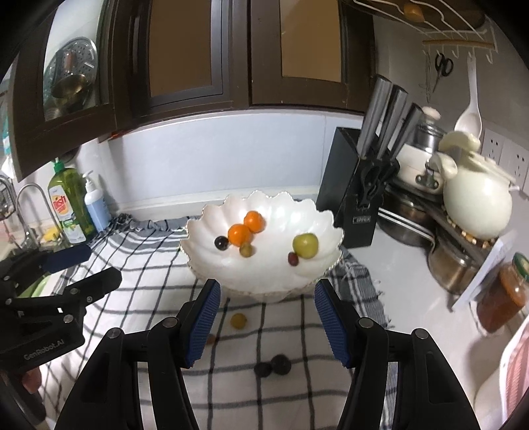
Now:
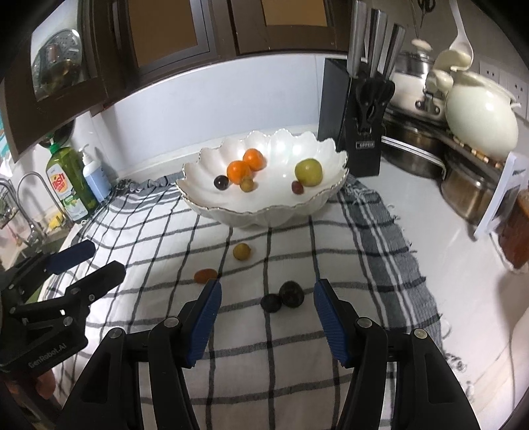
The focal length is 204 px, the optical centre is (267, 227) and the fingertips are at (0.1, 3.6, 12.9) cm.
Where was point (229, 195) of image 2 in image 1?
[228, 257]
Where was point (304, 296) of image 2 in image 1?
[291, 366]
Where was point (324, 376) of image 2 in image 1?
[303, 428]
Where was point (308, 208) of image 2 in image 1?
[302, 291]
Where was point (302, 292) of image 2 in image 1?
[290, 363]
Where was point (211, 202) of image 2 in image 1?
[210, 264]
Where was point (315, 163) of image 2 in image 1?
[313, 238]
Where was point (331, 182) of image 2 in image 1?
[325, 258]
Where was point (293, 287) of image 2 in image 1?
[282, 359]
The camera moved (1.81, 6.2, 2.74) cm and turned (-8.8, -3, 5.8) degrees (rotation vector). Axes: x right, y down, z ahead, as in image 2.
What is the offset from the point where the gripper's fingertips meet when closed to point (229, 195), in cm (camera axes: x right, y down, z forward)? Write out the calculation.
Match in image 1: (228, 257)
Lens distortion: small
Without the rotation = (228, 257) rotated by (8.8, 3, -5.8) degrees = (241, 229)
Parallax in y = 229 - 195 = 34 px
Pixels from centre = 229 - 227 = 2 px
Depth = (focal length * move down - pixels from centre * move ahead) / parallax = (204 * 6.2 - 2 * 2.74) / 34 = (1264.8 - 5.48) / 34 = 1259.32 / 34 = 37.0 cm
Right of the camera: about -7.0 cm
Down from the camera: about -5.9 cm
Offset = (right, down, depth) - fingertips = (-7.0, -5.9, 37.0) - (0.1, 3.6, 12.9) = (-7.1, -9.5, 24.1) cm
Would the fingertips close on that exact spot? no
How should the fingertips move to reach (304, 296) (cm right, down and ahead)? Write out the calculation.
Match in image 1: (291, 366)
Lens distortion: too large to triangulate
Depth: about 19.9 cm
Right of the camera: about 3.7 cm
Down from the camera: about 7.0 cm
Offset = (right, down, depth) - fingertips = (3.7, 7.0, 19.9) - (0.1, 3.6, 12.9) = (3.6, 3.4, 7.0) cm
Would the fingertips close on that exact spot? no
